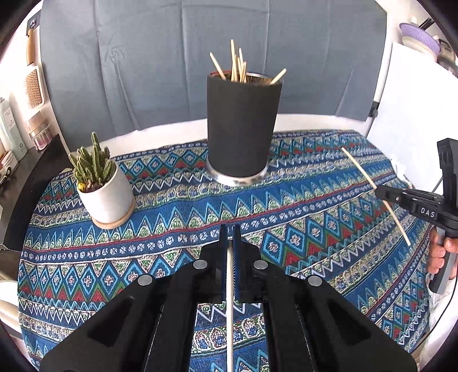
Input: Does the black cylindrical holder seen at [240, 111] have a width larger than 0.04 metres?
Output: yes
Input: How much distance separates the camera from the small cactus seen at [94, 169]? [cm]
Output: about 17 centimetres
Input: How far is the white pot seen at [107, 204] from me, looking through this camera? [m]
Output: about 0.19 metres
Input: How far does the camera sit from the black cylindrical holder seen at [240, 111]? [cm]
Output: about 21 centimetres
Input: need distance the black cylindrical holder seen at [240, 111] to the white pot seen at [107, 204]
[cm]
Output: about 21 centimetres
